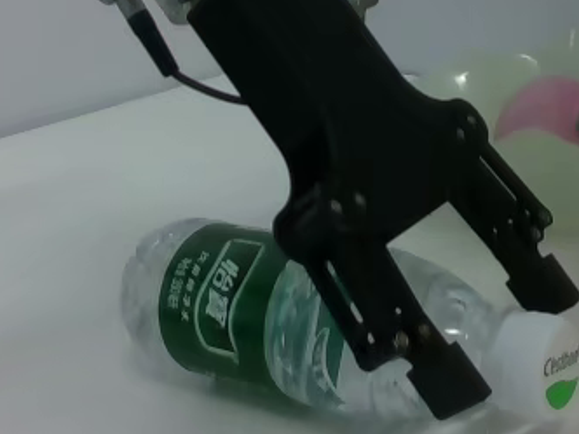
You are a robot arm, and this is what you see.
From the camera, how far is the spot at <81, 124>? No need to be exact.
35 in.
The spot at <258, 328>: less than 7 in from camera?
No.
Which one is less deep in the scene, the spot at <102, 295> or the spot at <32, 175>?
The spot at <102, 295>.
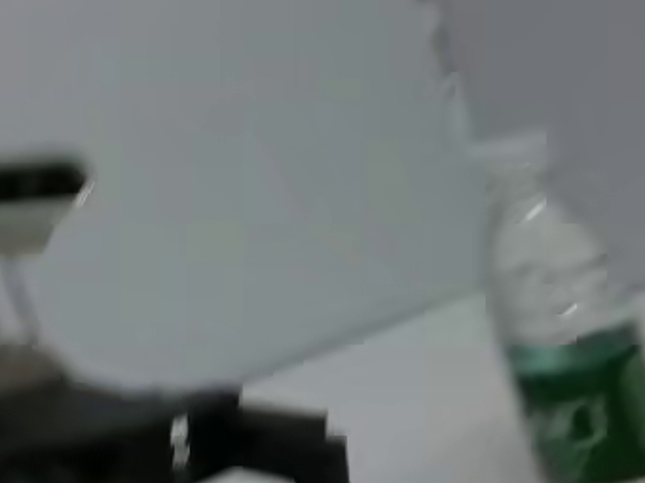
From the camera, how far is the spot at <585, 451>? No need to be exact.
19 in.
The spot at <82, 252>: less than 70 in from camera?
Yes.
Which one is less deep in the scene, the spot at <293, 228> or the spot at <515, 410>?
The spot at <515, 410>.
